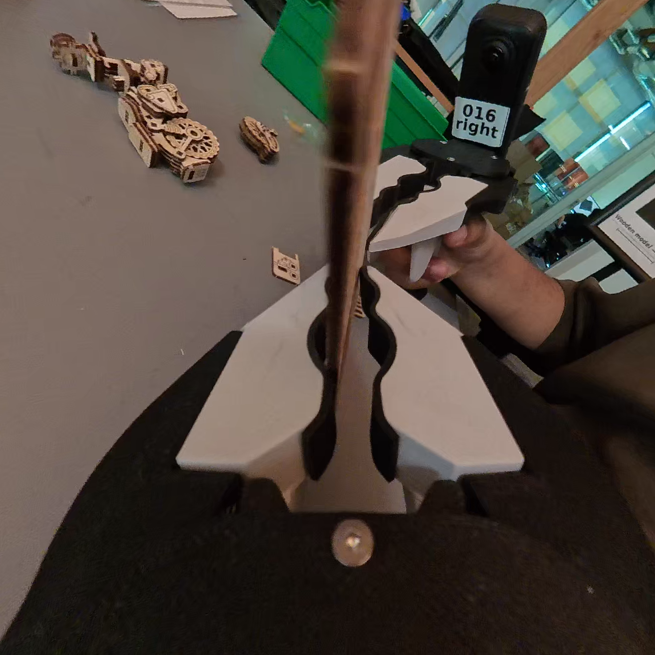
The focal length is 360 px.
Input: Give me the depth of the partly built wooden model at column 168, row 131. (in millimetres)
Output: 223mm
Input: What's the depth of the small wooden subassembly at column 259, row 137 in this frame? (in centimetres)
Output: 30cm
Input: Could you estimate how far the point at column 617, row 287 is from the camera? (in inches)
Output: 96in
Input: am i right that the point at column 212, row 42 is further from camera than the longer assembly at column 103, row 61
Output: yes
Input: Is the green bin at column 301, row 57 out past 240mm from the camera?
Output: yes
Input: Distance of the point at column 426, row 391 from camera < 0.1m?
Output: yes
